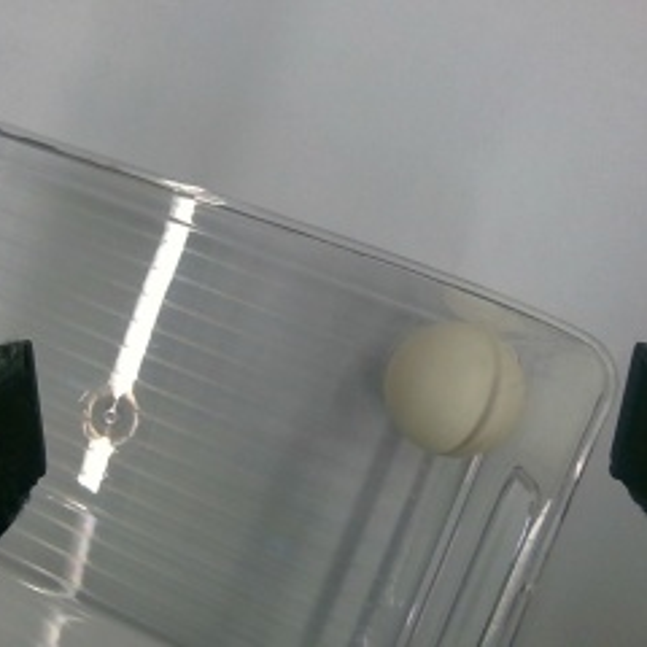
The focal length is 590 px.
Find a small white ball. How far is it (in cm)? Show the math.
Position in the image: (451, 389)
Edges: (384, 388), (524, 388)
Apparent span = 524 - 384 = 140 px
Physical span ~ 4.0 cm
Distance from the camera = focal length * physical span / apparent span = 590 * 4.0 / 140 = 16.9 cm
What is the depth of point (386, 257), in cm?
20.8
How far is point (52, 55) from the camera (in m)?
0.230
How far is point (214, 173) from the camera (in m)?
0.219
